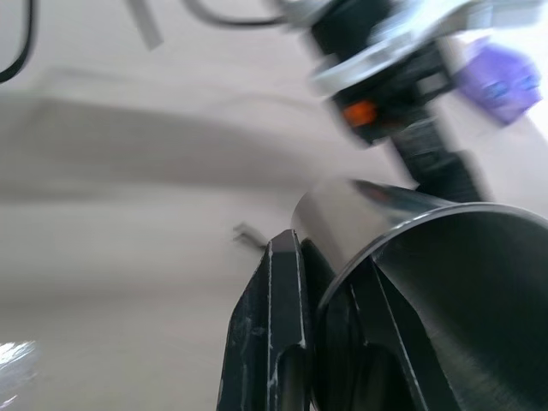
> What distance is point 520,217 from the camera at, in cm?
The depth is 6.5 centimetres.
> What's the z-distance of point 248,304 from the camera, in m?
The depth is 0.064 metres.
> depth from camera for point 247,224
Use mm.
Point 247,224 sits about 218 millimetres away.
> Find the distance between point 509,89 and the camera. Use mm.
Maybe 473 millimetres.
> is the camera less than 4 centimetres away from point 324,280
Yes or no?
no
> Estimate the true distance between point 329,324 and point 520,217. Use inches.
approx 1.7 inches
